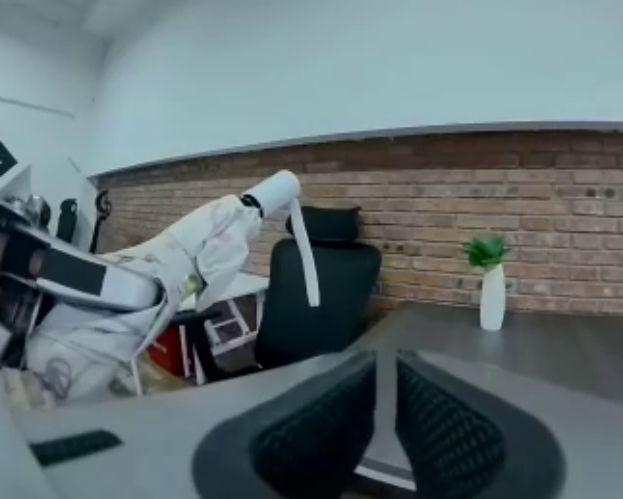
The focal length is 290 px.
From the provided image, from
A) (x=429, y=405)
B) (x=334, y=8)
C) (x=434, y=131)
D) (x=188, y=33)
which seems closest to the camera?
(x=429, y=405)

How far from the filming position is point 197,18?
175.7cm

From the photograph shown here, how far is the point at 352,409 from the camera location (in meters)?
0.095

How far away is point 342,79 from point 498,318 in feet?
3.571

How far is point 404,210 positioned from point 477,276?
0.388 metres

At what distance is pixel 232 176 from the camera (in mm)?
1707

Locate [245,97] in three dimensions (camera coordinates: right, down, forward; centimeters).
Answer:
(-37.6, -78.8, 144.1)

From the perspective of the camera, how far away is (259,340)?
4.077ft

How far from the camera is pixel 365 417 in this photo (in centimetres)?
10.3

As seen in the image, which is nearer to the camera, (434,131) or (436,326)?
(436,326)

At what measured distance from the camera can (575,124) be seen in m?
0.631

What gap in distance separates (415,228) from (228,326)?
95.4cm

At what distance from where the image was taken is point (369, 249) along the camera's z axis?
3.611 ft

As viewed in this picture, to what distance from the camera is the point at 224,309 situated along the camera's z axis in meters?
1.388

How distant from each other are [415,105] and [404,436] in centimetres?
107.2

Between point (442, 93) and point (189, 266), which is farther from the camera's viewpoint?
point (442, 93)

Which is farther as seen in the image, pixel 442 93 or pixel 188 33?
pixel 188 33

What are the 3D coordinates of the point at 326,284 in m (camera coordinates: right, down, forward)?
(0.057, 0.135, 1.143)

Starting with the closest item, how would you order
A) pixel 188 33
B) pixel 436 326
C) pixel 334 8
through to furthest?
pixel 436 326 < pixel 334 8 < pixel 188 33

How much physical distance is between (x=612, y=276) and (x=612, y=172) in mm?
376

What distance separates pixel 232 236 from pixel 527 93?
100.1 centimetres

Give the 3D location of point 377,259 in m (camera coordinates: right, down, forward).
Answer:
(0.241, 0.039, 1.069)

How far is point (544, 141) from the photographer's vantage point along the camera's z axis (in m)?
0.772
